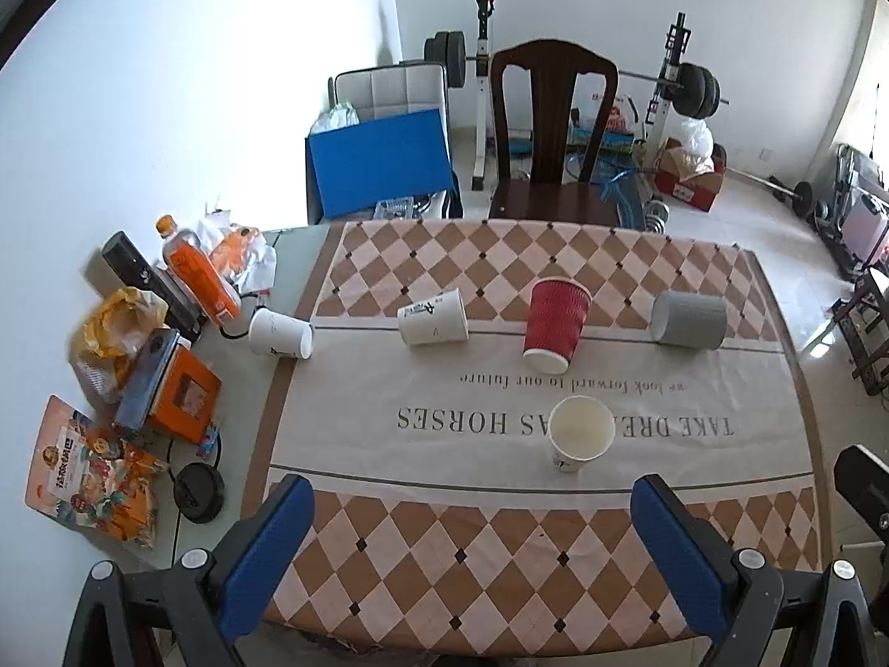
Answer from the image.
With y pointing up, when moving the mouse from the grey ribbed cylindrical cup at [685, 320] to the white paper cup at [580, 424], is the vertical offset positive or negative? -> negative
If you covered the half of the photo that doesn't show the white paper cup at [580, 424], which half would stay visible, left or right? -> right
